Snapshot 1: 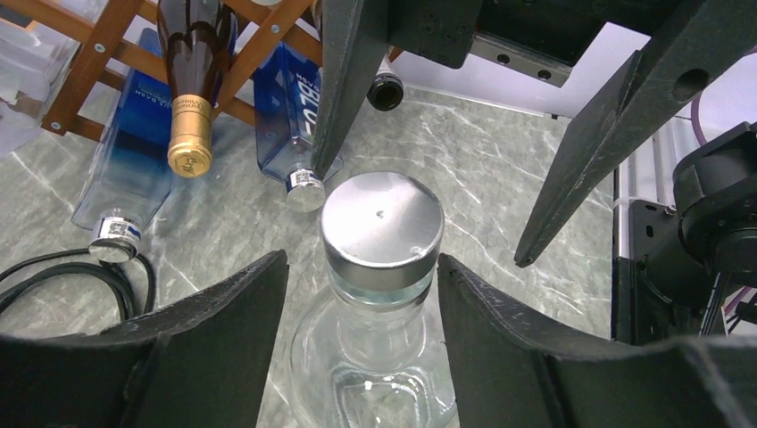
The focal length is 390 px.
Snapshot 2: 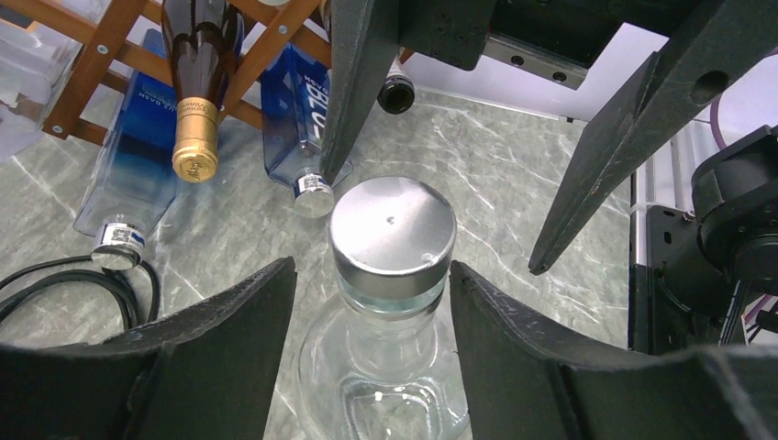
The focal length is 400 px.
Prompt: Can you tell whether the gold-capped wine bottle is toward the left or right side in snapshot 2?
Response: left

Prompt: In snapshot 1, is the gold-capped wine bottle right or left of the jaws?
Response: left

